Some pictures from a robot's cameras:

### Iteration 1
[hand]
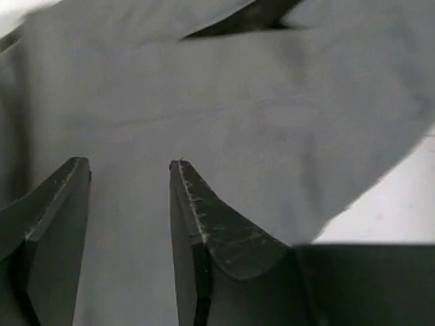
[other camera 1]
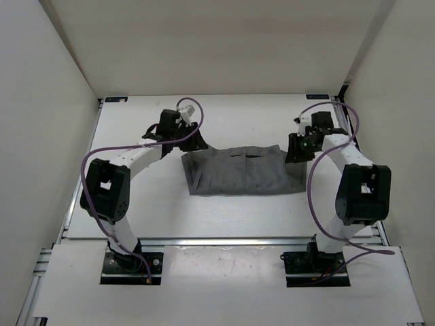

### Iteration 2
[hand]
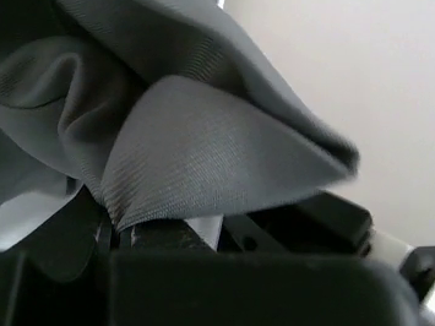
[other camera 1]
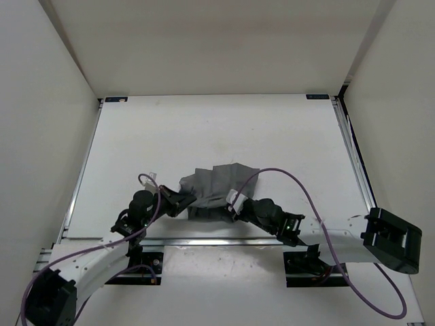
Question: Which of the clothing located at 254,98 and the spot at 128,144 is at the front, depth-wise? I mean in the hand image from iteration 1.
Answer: the spot at 128,144

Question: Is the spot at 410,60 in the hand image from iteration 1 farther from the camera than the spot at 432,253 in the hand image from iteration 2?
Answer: yes


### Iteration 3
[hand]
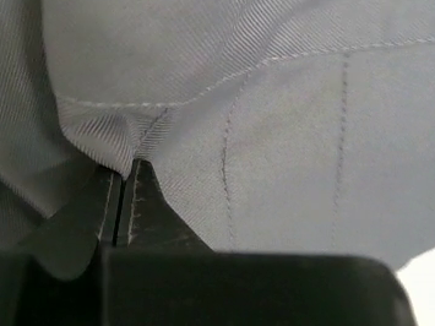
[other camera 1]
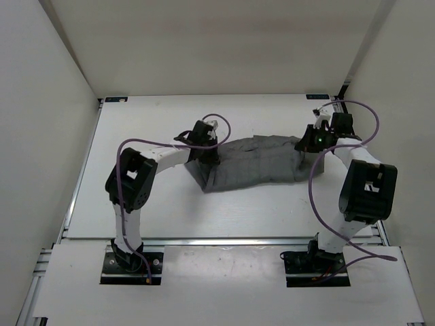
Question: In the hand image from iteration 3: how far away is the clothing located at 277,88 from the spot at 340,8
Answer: 4.1cm

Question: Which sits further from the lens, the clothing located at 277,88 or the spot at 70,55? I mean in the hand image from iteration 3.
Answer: the clothing located at 277,88

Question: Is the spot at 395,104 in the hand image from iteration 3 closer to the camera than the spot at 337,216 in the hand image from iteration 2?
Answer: yes

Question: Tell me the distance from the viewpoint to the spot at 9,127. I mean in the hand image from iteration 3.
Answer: 14.0cm

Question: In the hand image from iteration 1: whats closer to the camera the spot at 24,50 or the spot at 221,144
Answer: the spot at 24,50

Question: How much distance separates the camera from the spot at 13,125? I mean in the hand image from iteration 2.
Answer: 15.5cm

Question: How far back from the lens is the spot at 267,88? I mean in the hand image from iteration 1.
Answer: 32.7cm

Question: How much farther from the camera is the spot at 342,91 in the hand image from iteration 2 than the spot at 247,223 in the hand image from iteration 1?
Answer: 70.5cm

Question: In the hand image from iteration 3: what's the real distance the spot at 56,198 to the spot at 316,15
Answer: 12.0cm

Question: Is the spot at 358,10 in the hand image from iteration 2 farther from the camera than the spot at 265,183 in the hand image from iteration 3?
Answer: yes

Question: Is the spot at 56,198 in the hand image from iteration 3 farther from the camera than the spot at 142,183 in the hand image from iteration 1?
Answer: no

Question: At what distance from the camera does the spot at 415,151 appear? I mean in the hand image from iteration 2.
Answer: 79.5cm

